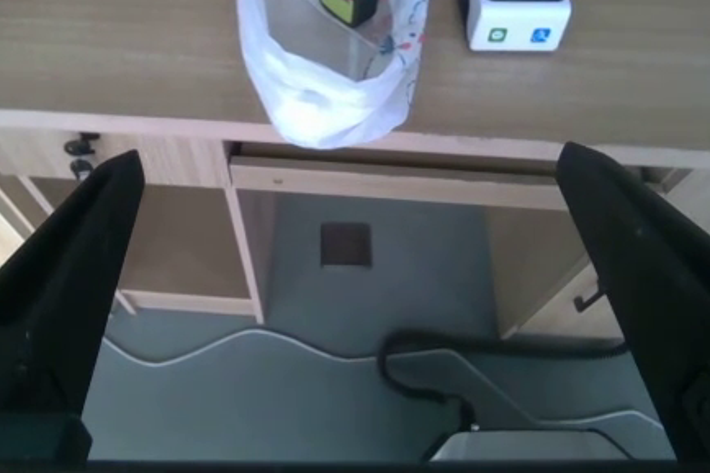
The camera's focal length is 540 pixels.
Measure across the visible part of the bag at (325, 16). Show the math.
Actual size ≈ 17.3 cm
Edge pixels: (239, 16), (426, 16)
Size in the image = 426 - 239 = 187 px
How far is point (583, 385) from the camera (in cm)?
107.0
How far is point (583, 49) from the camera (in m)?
0.570
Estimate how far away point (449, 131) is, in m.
0.508
